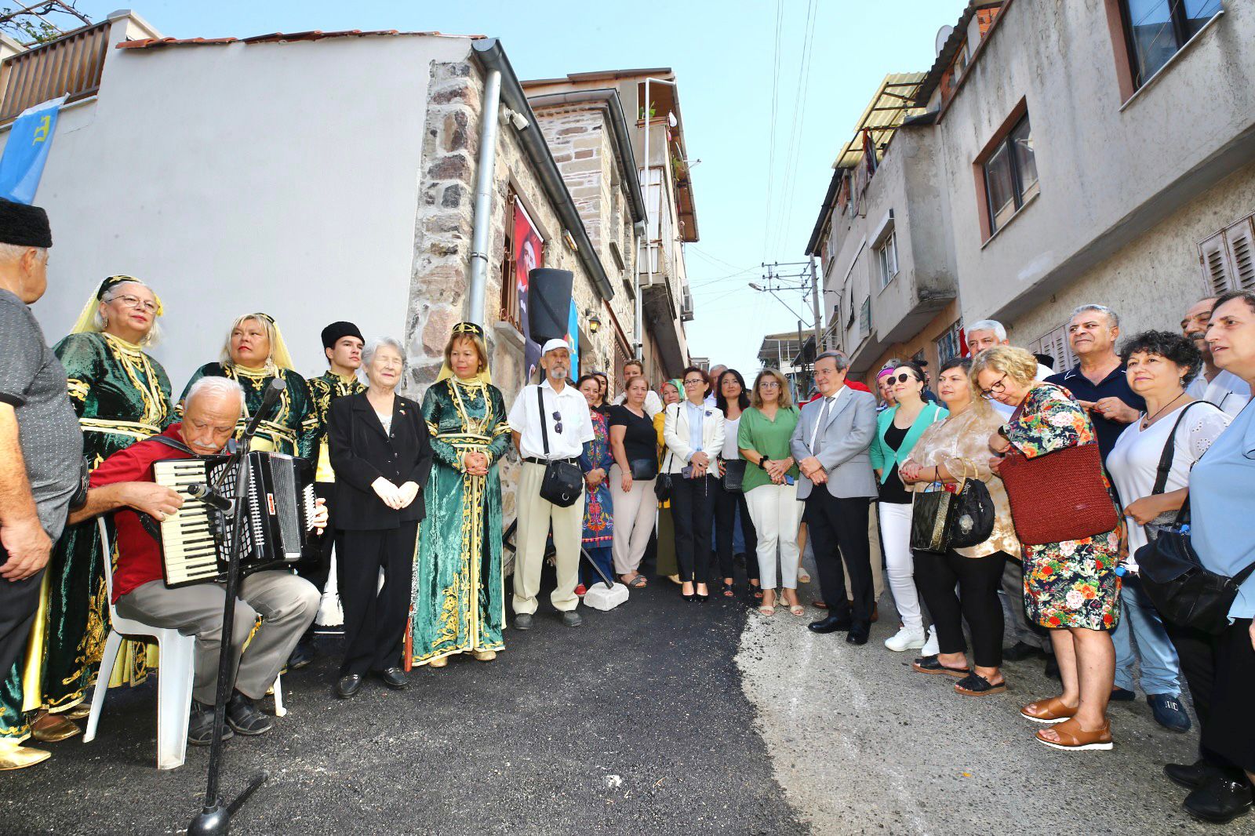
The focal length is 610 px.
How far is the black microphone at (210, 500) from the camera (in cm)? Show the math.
Opposite edges: (187, 485), (233, 509)
True size parallel to the image plane: about 17.1 cm
Apparent size = sqrt((233 - 187)^2 + (509 - 485)^2) = 52 px
Depth = focal length * true size / apparent size = 610 * 17.1 / 52 = 200.6 cm
